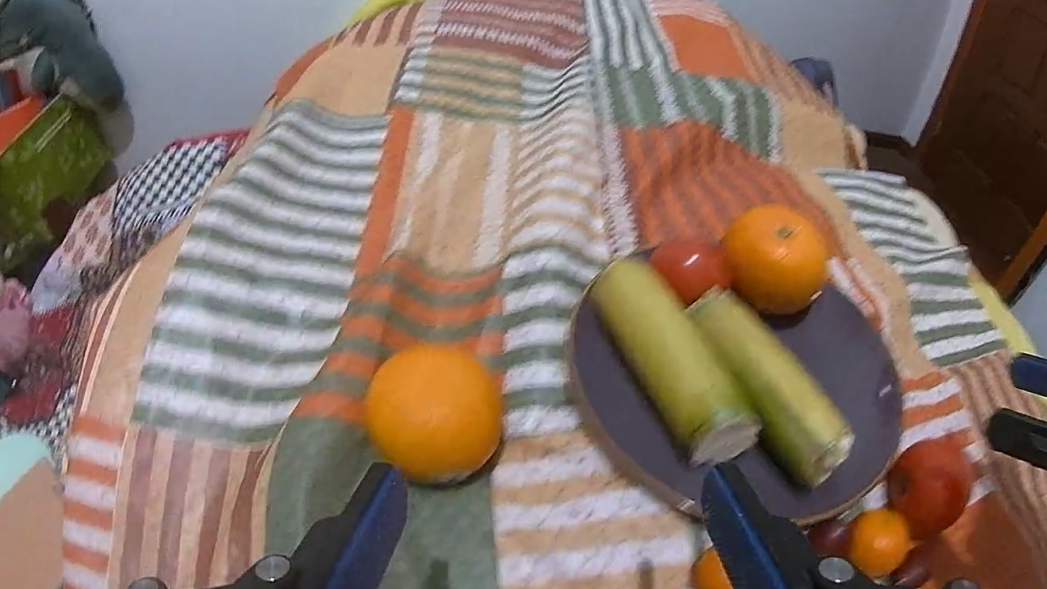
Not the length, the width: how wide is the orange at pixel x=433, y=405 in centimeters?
5.9 cm
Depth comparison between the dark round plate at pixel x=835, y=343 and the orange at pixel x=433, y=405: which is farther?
the dark round plate
